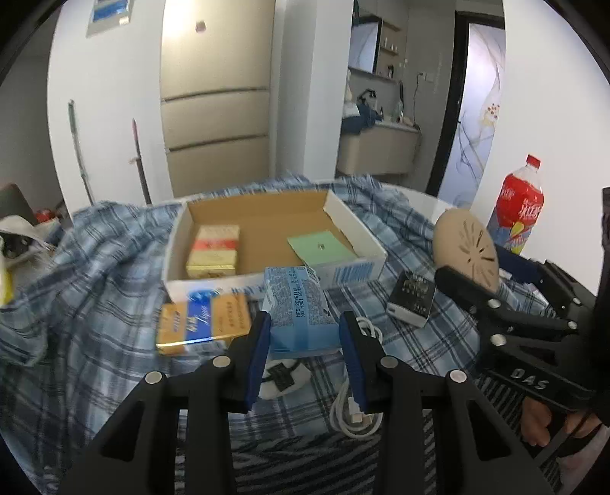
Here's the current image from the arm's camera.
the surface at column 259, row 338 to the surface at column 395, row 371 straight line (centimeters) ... 5.6
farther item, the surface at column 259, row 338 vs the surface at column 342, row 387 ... surface at column 342, row 387
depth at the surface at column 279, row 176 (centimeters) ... 169.5
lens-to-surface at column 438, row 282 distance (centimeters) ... 13.3
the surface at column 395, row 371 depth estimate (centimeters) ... 6.9
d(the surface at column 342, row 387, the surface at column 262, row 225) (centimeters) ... 25.9
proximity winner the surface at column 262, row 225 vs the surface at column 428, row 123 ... surface at column 262, row 225
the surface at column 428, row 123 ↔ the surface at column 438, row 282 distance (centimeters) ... 213.4
